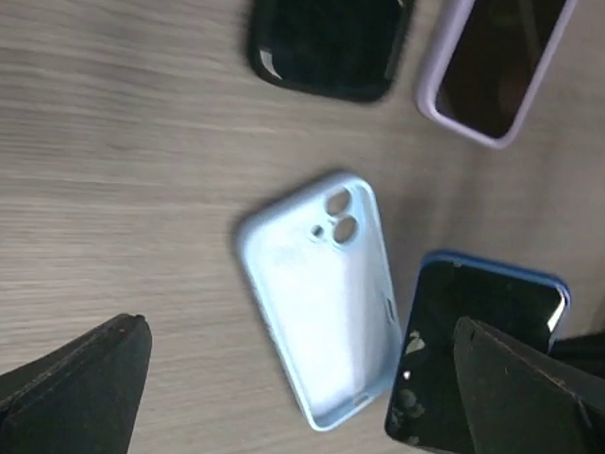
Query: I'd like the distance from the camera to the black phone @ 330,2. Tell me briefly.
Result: The black phone @ 330,2 appears at a camera distance of 225 mm.
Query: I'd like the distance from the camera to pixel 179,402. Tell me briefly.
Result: Pixel 179,402 appears at a camera distance of 270 mm.
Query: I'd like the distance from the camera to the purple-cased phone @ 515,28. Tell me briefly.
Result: The purple-cased phone @ 515,28 appears at a camera distance of 281 mm.
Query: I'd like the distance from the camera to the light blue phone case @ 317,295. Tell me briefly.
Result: The light blue phone case @ 317,295 appears at a camera distance of 289 mm.
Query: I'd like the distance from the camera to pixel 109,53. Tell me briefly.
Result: Pixel 109,53 appears at a camera distance of 199 mm.
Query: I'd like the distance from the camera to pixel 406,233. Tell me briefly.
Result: Pixel 406,233 appears at a camera distance of 311 mm.
